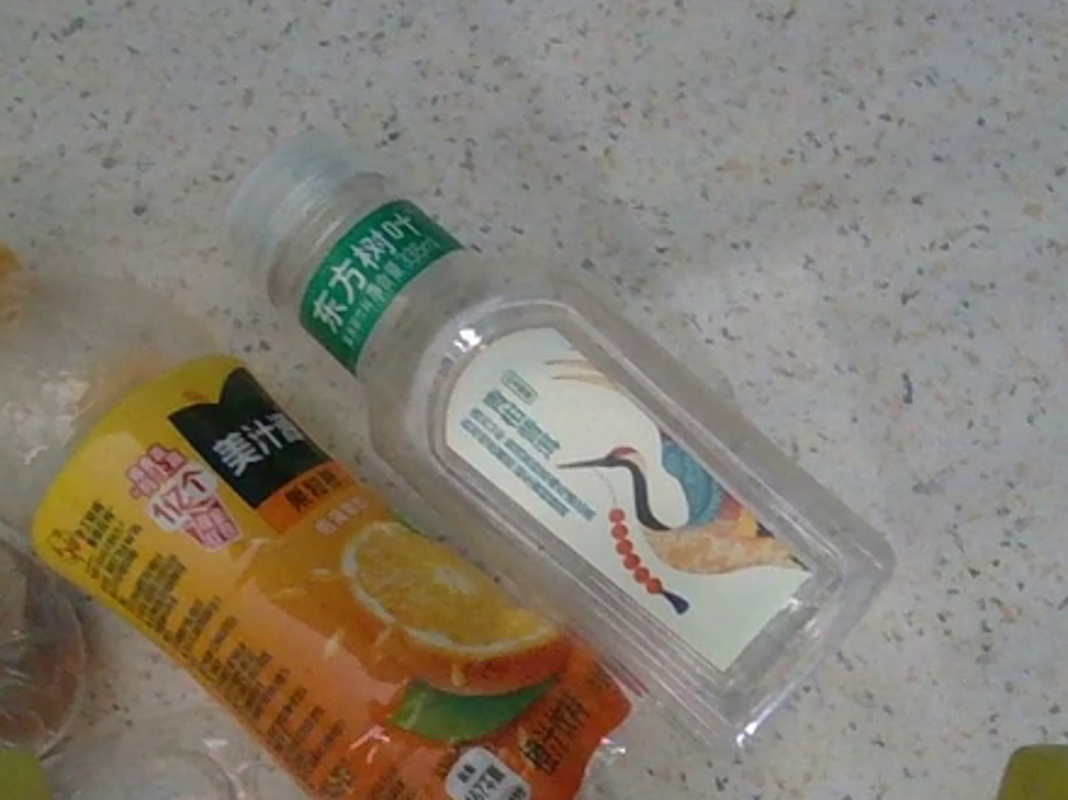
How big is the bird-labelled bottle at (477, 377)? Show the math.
Actual span ≈ 15.7 cm
Opposite edges: (241, 185), (818, 655)
Span in pixels = √((818 − 241)² + (655 − 185)²) = 744 px
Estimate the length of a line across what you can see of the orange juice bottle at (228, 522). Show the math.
Actual span ≈ 5.3 cm
Opposite edges: (139, 625), (306, 434)
Span in pixels = √((306 − 139)² + (625 − 434)²) = 254 px
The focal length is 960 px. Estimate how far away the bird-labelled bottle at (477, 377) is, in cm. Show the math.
Distance from the camera = focal length × actual span ÷ span in pixels = 960 × 15.7 ÷ 744 = 20.3 cm
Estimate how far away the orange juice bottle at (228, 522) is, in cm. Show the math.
Distance from the camera = focal length × actual span ÷ span in pixels = 960 × 5.3 ÷ 254 = 20.0 cm
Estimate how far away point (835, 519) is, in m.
0.184
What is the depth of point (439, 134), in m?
0.261
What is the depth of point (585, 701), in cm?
19.0
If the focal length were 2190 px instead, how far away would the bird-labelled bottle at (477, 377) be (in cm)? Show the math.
Distance from the camera = focal length × actual span ÷ span in pixels = 2190 × 15.7 ÷ 744 = 46.2 cm
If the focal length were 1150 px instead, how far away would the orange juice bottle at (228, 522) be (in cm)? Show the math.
Distance from the camera = focal length × actual span ÷ span in pixels = 1150 × 5.3 ÷ 254 = 24.0 cm
